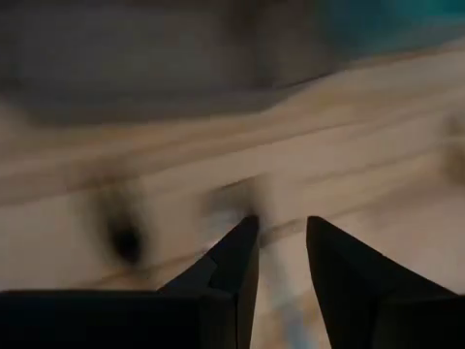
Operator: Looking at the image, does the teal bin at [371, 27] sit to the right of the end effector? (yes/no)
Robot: Yes.
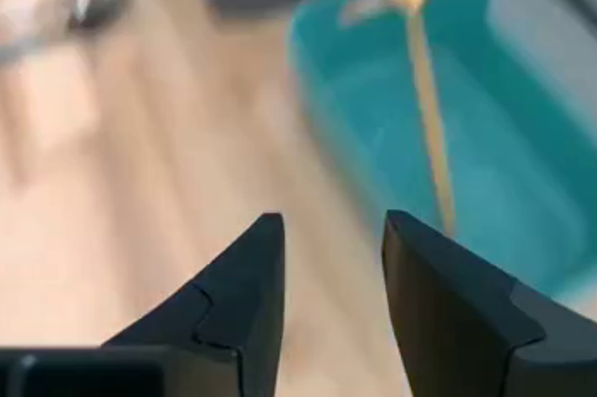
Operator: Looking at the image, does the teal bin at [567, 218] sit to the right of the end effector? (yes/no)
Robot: Yes.
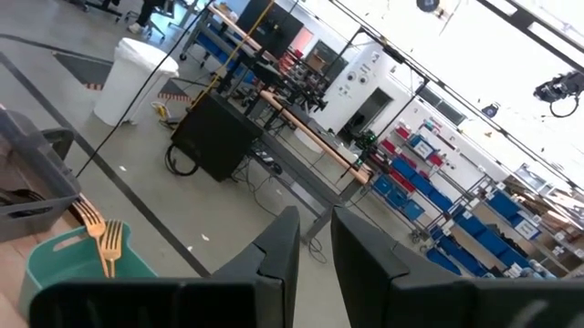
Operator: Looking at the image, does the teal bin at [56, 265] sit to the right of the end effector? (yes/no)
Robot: No.
